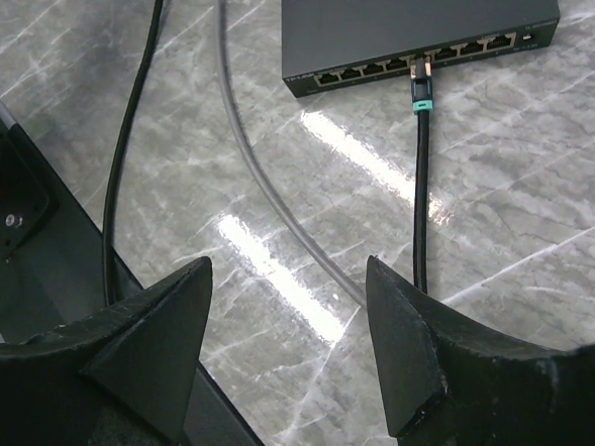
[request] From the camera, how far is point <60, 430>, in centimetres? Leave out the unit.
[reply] 6.2
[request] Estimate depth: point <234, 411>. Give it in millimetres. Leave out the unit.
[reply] 250
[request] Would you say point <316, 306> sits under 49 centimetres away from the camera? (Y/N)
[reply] Y
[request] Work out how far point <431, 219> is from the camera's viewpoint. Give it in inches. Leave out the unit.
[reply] 9.1
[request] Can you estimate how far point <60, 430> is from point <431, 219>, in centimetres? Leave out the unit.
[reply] 20.8
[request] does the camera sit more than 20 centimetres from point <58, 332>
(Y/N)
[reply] N
